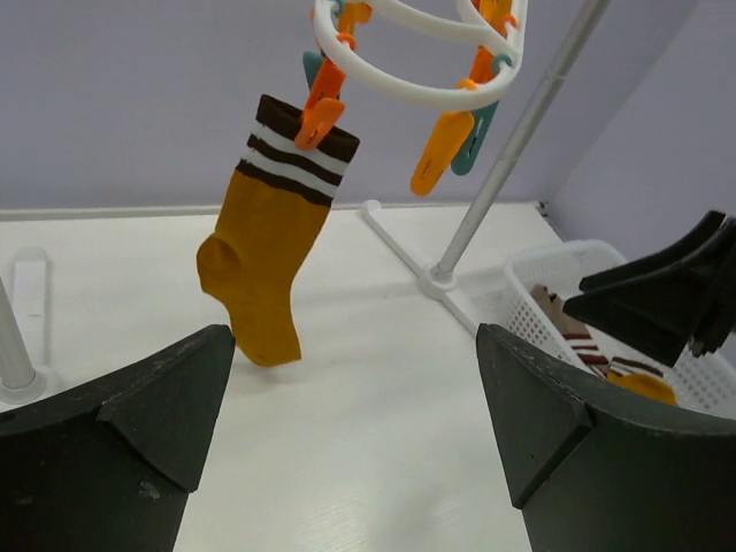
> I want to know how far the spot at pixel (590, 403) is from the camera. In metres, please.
approx. 0.080 metres
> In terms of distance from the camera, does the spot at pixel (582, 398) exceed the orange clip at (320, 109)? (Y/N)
N
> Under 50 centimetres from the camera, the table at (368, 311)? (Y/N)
N
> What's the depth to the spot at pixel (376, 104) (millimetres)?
approx. 667 millimetres
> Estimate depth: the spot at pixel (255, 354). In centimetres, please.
approx. 46.4 centimetres
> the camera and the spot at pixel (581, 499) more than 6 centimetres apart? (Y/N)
Y
